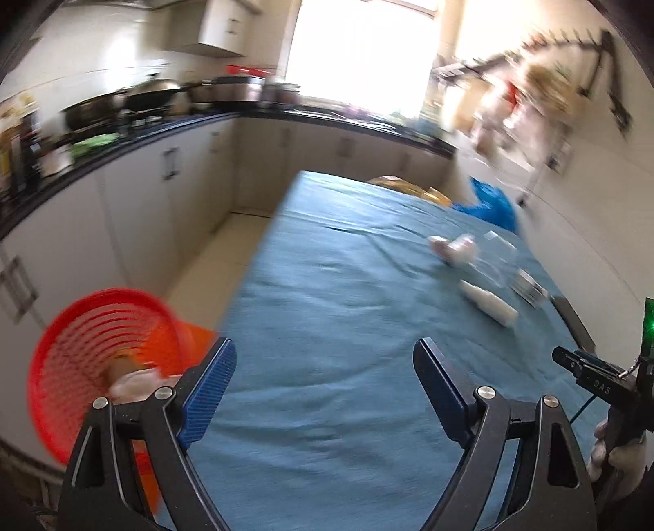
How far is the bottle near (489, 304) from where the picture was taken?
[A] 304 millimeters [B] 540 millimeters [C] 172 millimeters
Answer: A
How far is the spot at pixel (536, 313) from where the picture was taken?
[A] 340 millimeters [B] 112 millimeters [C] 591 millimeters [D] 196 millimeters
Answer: A
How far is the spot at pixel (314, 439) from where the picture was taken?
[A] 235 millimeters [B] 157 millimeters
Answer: B
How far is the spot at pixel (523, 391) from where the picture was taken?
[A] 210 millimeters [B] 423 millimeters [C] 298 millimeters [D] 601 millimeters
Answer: A
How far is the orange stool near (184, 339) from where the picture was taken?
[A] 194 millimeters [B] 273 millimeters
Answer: A
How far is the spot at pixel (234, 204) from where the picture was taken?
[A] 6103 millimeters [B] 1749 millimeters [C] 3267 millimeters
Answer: B
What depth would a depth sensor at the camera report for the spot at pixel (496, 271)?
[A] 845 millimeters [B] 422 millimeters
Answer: B
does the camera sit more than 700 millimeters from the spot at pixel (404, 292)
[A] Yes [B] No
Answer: B
